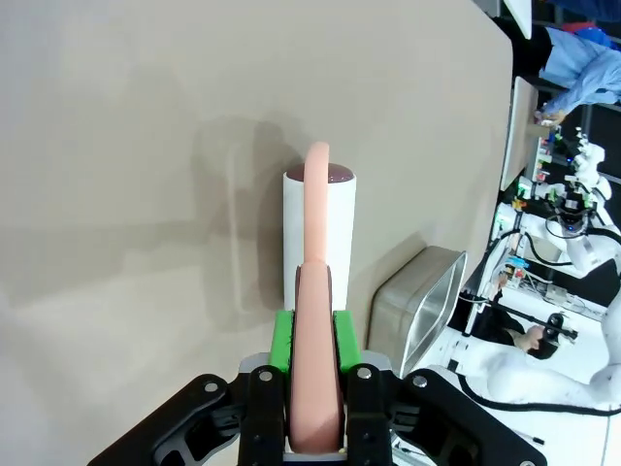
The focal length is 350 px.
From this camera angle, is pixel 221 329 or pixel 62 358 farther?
pixel 221 329

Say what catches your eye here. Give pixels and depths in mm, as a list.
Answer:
- white roll (339,233): 194 mm
- pan (417,302): 345 mm

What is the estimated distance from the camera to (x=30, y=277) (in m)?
0.114

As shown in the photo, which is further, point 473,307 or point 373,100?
point 473,307

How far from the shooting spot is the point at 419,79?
32.2 cm

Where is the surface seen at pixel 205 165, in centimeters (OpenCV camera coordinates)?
(-5.3, -3.7, 17.1)

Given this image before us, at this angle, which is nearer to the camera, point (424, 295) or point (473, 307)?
point (424, 295)

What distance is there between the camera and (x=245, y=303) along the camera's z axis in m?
0.223

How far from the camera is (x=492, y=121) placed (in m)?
0.612

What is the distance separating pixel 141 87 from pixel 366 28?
0.183 m

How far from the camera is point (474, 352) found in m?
0.833

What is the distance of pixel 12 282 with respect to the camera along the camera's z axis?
107mm

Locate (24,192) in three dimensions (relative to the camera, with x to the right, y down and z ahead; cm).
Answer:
(-11.1, -1.8, 10.5)

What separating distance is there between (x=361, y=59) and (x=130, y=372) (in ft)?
0.854

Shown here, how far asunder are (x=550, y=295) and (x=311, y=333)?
486.7 cm

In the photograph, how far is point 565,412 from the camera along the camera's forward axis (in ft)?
2.017

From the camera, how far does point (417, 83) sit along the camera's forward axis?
1.052ft

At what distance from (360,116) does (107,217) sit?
0.651 ft
